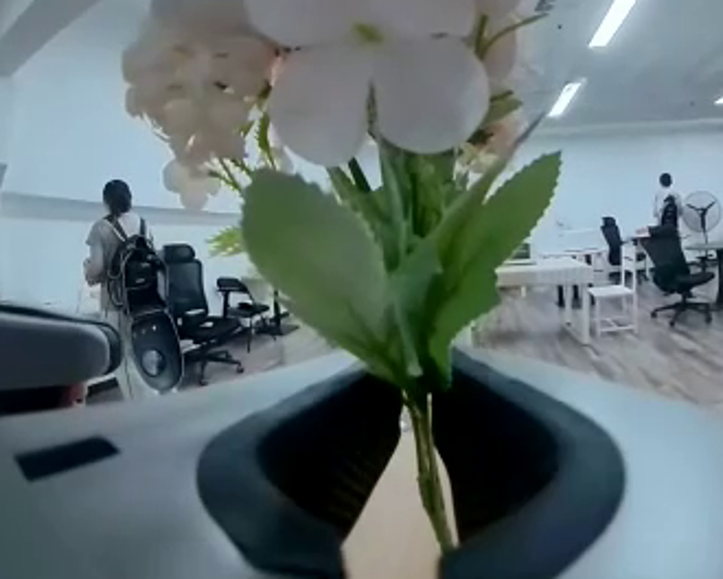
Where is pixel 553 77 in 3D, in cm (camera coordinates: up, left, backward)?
(330.3, -310.6, -398.1)

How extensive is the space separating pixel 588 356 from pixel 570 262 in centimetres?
94.0

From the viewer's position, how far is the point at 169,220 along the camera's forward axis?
301.6 centimetres

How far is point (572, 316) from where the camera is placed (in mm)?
3440

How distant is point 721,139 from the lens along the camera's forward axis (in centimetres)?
326.9

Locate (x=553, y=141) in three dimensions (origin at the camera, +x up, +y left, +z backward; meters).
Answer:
(2.438, -3.341, -4.687)

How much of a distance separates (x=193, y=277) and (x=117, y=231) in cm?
164.6

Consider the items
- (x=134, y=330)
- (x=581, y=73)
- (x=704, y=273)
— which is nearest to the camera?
(x=134, y=330)

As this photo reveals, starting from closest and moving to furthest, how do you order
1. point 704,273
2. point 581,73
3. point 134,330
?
point 134,330, point 704,273, point 581,73

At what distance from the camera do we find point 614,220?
179.83 inches

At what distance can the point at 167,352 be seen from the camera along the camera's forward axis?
1.808 meters

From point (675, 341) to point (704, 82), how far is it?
16.683 ft

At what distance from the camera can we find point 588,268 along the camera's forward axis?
2483mm

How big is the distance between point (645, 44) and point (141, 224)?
5935 mm

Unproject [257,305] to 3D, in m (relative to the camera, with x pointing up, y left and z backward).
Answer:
(-0.201, 1.127, -3.690)

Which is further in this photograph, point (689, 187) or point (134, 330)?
point (689, 187)

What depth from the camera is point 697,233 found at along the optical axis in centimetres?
391.2

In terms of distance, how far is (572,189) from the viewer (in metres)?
4.747

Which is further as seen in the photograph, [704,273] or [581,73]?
[581,73]

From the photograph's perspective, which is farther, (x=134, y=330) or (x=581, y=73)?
(x=581, y=73)

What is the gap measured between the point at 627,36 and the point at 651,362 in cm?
408.7

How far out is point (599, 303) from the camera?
2748 millimetres

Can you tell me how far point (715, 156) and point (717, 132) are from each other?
1.579 feet
